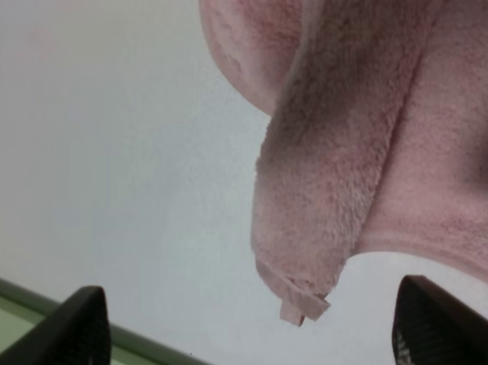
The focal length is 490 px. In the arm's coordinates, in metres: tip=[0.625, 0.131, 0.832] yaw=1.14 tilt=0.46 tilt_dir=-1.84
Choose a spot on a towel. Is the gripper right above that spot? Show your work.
Towel: pixel (396, 191)
Spot straight below the gripper: (328, 194)
Gap right in the image ~ 0.026 m
Gap up in the image ~ 0.015 m
Image right, in the arm's axes = (cos(yaw), sin(yaw)) = (cos(1.14), sin(1.14)) = (0.418, 0.909)
Image up, in the arm's axes = (-sin(yaw), cos(yaw)) = (-0.909, 0.418)
Move = gap right * image right + gap up * image up = 0.026 * (0.418, 0.909) + 0.015 * (-0.909, 0.418) = (-0.003, 0.030) m
Goal = tip + move = (0.625, 0.131) + (-0.003, 0.030) = (0.622, 0.161) m
Length of the move = sqrt((-0.003)**2 + 0.030**2) = 0.030 m
Lined up (within 0.02 m)? 0.030 >= 0.02, so no
